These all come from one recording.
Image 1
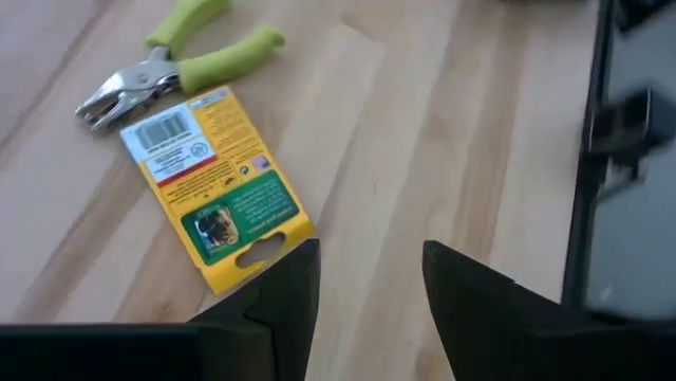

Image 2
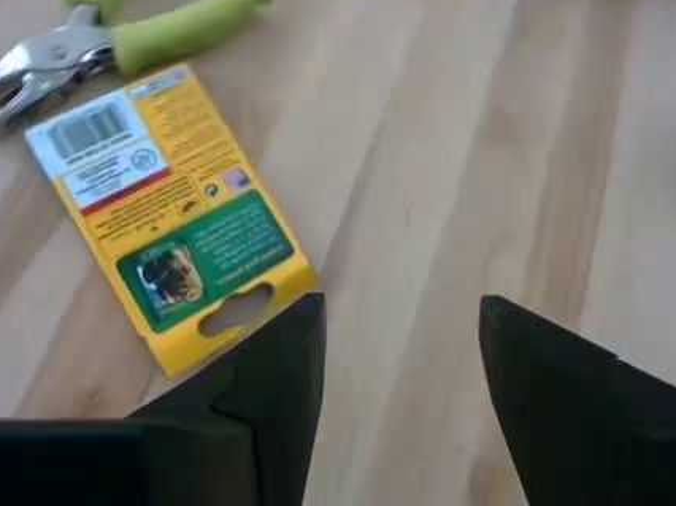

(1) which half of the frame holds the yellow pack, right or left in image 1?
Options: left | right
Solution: left
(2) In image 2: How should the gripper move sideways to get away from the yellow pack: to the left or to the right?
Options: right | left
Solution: right
